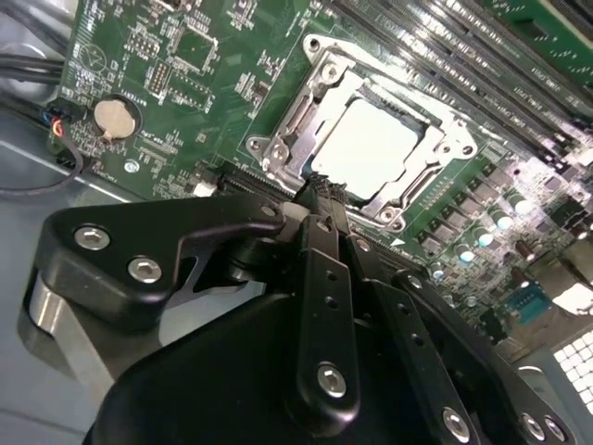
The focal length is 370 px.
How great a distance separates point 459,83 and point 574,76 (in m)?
0.049

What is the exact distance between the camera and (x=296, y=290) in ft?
0.290

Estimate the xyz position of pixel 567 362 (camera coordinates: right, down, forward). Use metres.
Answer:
(0.157, 0.082, 0.209)

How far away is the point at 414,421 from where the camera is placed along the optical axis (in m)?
0.065

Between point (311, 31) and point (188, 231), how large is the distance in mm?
118

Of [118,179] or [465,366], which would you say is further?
[118,179]

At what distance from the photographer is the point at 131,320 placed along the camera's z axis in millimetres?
67

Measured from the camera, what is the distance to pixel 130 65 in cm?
17.1

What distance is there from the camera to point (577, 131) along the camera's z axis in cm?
17.2

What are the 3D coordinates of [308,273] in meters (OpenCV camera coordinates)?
(0.003, 0.013, 0.089)

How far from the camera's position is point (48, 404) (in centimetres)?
11.4

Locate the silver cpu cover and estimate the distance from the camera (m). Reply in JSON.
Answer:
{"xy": [279, 139], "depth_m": 0.183}

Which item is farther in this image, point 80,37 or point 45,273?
point 80,37

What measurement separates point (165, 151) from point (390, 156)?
11.7cm

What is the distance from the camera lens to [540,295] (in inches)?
9.15

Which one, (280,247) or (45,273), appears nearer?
(45,273)

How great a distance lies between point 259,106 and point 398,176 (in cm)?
7.9

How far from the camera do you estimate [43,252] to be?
0.220 feet
